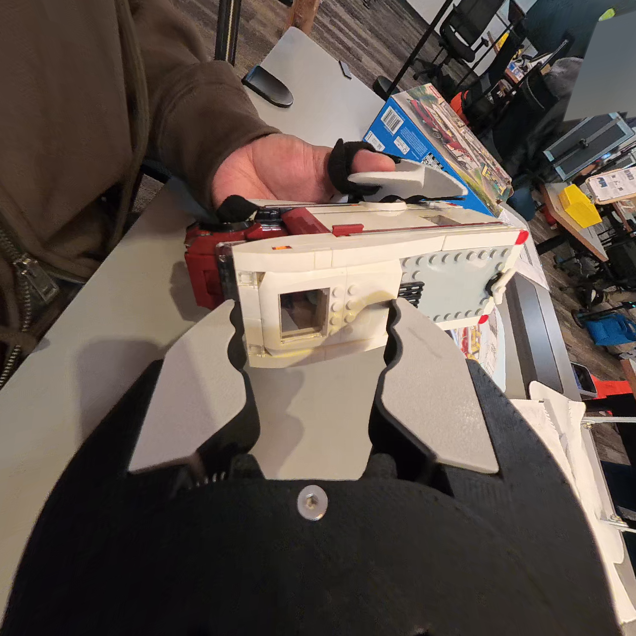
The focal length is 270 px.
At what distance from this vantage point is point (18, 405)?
157 millimetres

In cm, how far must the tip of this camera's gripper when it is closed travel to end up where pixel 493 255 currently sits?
10.2

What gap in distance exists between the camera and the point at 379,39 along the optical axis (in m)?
3.558

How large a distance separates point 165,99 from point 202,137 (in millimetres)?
40

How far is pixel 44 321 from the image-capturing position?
17.2 centimetres

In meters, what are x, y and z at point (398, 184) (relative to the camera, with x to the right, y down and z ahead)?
(0.054, -0.089, 0.179)

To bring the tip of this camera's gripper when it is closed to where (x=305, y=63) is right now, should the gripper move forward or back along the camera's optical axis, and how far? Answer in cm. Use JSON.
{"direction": "forward", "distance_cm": 33.9}

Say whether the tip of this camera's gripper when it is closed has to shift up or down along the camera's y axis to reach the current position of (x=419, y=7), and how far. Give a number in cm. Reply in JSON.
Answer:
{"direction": "up", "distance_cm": 563.1}

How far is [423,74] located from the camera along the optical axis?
386.0 cm

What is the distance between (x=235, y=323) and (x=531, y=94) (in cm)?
249.3

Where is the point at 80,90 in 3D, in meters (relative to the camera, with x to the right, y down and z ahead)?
(-0.124, -0.119, 0.139)

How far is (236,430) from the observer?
0.227 ft

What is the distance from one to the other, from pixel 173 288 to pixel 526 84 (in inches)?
100.74

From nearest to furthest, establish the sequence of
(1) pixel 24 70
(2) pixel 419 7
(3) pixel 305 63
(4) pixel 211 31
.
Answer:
(1) pixel 24 70, (3) pixel 305 63, (4) pixel 211 31, (2) pixel 419 7

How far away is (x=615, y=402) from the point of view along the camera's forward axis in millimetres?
1312

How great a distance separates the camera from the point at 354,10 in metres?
3.496

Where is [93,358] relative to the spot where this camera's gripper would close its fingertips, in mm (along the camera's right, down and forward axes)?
(-152, 36, 38)

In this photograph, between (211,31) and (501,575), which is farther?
(211,31)

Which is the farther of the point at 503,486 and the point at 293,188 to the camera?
the point at 293,188

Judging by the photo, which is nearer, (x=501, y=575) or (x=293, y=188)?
(x=501, y=575)

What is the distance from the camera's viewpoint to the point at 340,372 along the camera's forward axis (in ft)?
0.901

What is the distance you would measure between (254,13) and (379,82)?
1284 millimetres

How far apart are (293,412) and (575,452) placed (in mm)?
447

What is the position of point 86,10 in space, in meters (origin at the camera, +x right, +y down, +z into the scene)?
(-0.114, -0.151, 0.131)

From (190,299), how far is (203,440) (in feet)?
0.621

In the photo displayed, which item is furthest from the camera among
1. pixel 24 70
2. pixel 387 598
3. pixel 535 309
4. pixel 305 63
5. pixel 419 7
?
pixel 419 7

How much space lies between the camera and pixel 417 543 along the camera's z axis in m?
0.045
